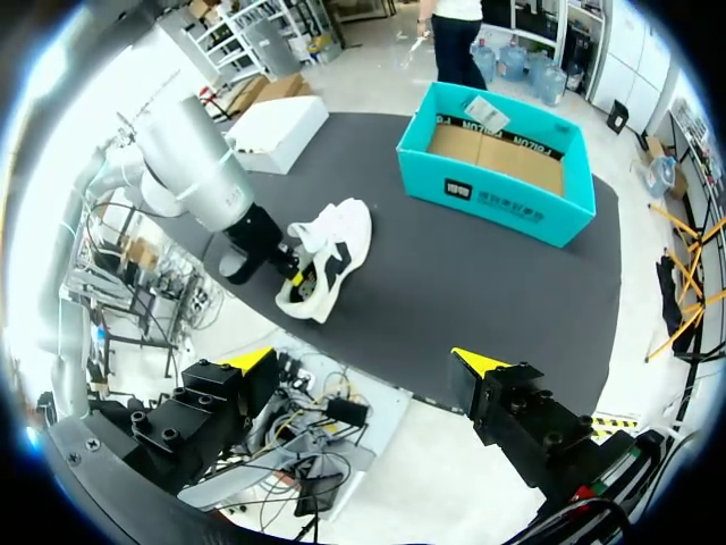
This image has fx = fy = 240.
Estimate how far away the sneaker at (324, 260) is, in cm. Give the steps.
Real span: about 24.4 cm
Edge pixels: (314, 319), (334, 205)
Apparent span = sqrt((334 - 314)^2 + (319 - 205)^2) = 116 px
Distance = focal length * real span / apparent span = 240 * 24.4 / 116 = 50.5 cm
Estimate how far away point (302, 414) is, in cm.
104.0
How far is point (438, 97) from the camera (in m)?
0.499
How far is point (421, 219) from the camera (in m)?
0.526
